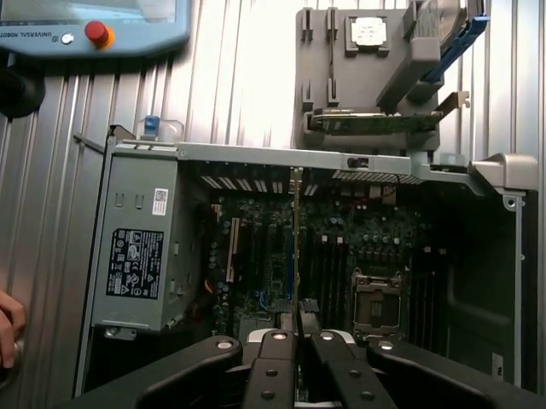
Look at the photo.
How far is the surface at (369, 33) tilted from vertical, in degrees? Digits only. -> 89
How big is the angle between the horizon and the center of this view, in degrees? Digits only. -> 83
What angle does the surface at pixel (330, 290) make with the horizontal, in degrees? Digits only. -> 2
